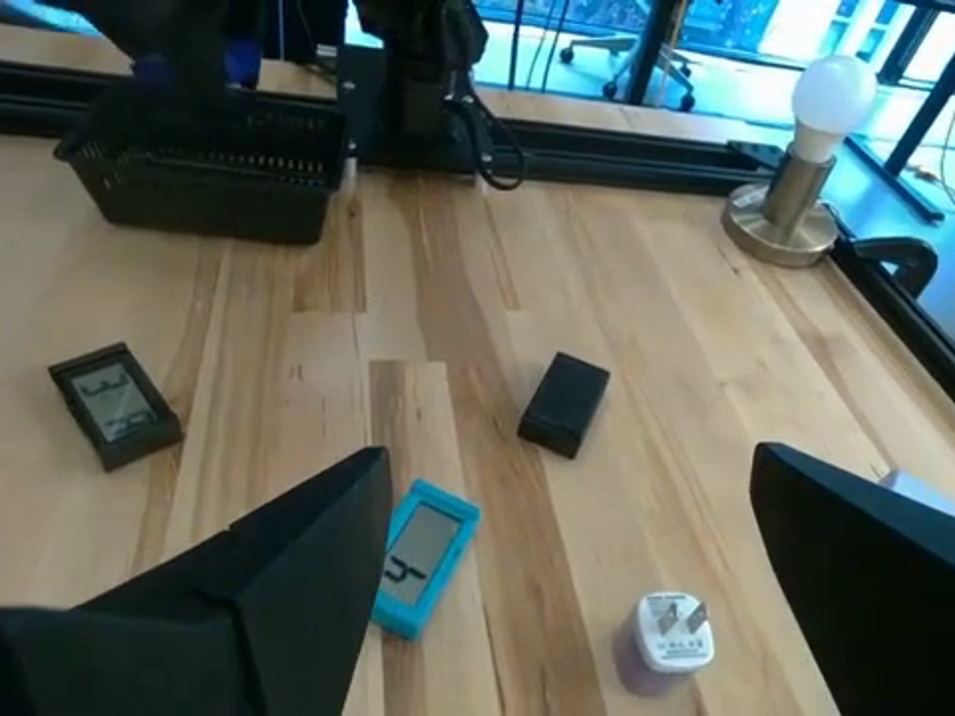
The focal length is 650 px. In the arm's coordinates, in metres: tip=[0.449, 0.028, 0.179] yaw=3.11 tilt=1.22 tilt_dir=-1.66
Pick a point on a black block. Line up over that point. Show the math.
Black block: at (568, 404)
Where the gripper would land: below the picture
Gap right in the picture ≈ 0.039 m
Gap up in the picture ≈ 0.183 m
Picture right, in the arm's axes = (cos(yaw), sin(yaw)) = (cos(3.11), sin(3.11)) = (-1.000, 0.032)
Picture up, in the arm's axes = (-sin(yaw), cos(yaw)) = (-0.032, -1.000)
Move = gap right × picture right + gap up × picture up = 0.039 × (-1.000, 0.032) + 0.183 × (-0.032, -1.000) = (-0.045, -0.182) m
New position = tip + move = (0.449, 0.028) + (-0.045, -0.182) = (0.404, -0.154) m
Distance to move = √((-0.045)² + (-0.182)²) = 0.187 m
Lined up before the move (within 0.02 m)? 0.187 ≥ 0.02, so no
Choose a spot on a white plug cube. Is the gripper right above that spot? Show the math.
White plug cube: at (669, 635)
Where the gripper would land: below the picture
Gap right in the picture ≈ 0.071 m
Gap up in the picture ≈ 0.050 m
Picture right, in the arm's axes = (cos(yaw), sin(yaw)) = (cos(3.11), sin(3.11)) = (-1.000, 0.032)
Picture up, in the arm's axes = (-sin(yaw), cos(yaw)) = (-0.032, -1.000)
Move = gap right × picture right + gap up × picture up = 0.071 × (-1.000, 0.032) + 0.050 × (-0.032, -1.000) = (-0.073, -0.048) m
New position = tip + move = (0.449, 0.028) + (-0.073, -0.048) = (0.376, -0.020) m
Distance to move = √((-0.073)² + (-0.048)²) = 0.087 m
Lined up (within 0.02 m)? 0.087 ≥ 0.02, so no
